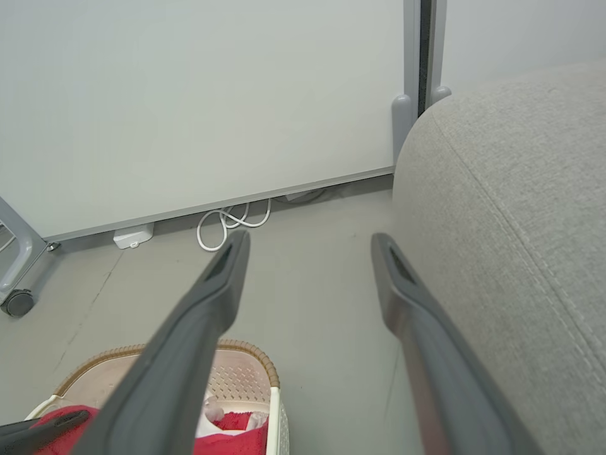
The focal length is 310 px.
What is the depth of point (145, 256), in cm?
77.9
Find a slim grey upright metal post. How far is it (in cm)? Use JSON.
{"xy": [410, 63], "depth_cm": 58.2}
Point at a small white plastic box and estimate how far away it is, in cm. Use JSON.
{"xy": [132, 236], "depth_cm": 81.2}
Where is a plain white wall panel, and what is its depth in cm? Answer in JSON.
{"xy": [164, 95], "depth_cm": 58.3}
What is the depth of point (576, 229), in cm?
17.3
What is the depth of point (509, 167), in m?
0.229
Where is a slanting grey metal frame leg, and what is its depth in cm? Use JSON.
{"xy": [7, 222], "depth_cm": 72.5}
